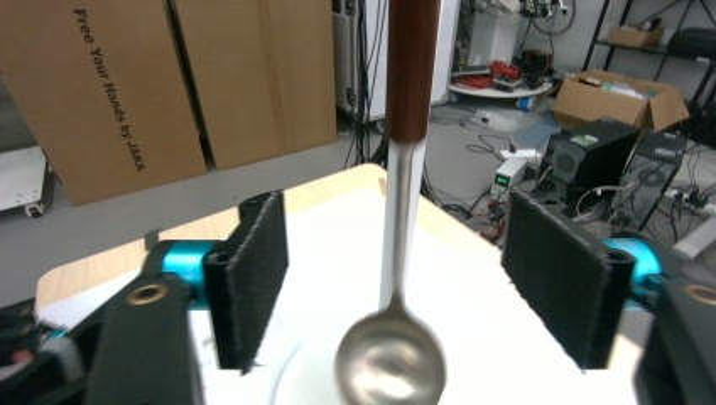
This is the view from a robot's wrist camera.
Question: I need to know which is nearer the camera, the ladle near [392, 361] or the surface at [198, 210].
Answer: ladle near [392, 361]

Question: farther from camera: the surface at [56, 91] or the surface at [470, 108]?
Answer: surface at [470, 108]

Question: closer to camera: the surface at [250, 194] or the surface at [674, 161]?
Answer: surface at [674, 161]

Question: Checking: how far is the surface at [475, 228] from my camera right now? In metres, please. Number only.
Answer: 1.62

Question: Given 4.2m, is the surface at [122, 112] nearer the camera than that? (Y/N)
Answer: Y

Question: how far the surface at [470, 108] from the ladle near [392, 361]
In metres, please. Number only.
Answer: 2.81

